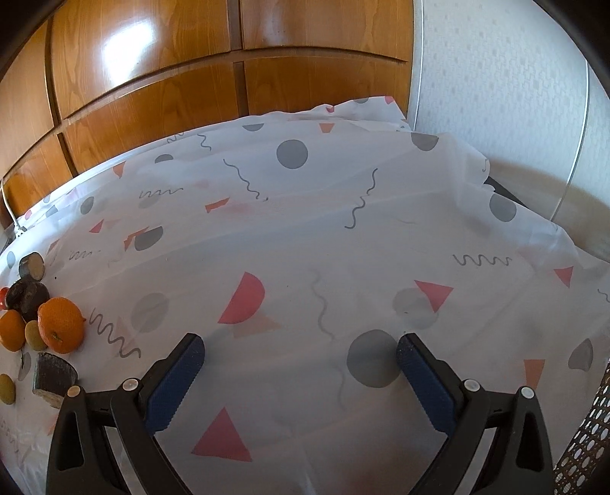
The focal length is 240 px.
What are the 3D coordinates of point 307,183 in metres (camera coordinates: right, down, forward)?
(0.007, -0.079, 0.217)

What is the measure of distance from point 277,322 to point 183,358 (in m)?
0.053

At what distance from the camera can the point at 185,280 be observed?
14.3cm

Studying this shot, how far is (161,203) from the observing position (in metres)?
0.219

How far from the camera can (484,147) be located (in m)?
0.297

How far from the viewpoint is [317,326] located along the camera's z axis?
12.0 centimetres

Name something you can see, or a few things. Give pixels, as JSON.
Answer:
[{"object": "orange", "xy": [61, 324]}]

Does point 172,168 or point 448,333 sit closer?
point 448,333

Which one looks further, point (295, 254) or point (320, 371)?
point (295, 254)

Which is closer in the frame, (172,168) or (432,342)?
(432,342)

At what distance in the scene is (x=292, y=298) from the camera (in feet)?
0.437

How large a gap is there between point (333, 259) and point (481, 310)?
109mm

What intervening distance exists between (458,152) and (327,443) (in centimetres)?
26.3

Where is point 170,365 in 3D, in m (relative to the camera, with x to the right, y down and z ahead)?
(-0.052, 0.041, 0.079)

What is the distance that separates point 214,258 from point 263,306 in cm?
5.5

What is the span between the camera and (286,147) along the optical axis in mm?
212

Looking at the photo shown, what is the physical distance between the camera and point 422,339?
0.110m

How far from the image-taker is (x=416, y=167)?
7.80 inches
